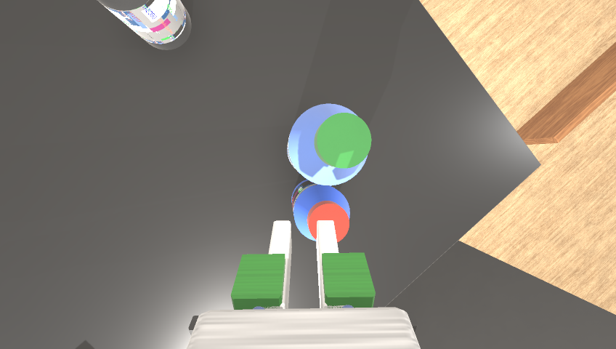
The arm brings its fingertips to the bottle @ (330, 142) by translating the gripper one centimetre right, six centimetres up and one centimetre forward.
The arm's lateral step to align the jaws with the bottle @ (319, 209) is one centimetre right.
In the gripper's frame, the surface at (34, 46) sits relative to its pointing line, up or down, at ten centimetres up.
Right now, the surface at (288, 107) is seventeen centimetres from the gripper tips.
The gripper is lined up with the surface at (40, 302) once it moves twenty-eight centimetres left and fourteen centimetres down.
